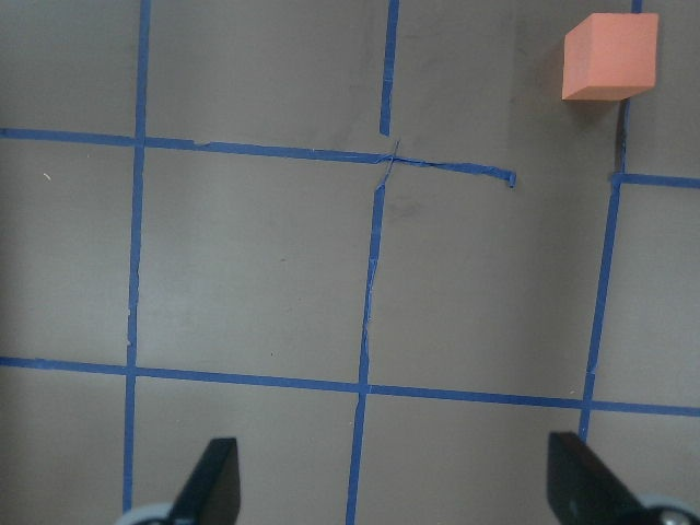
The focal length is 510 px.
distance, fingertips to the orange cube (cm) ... 43.0
